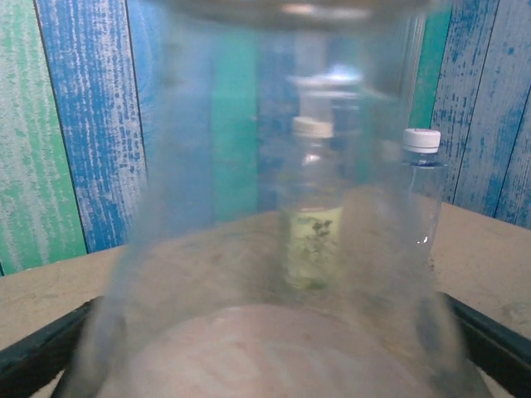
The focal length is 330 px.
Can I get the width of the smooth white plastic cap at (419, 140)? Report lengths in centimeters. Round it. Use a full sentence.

The smooth white plastic cap at (419, 140) is approximately 2 cm in width.

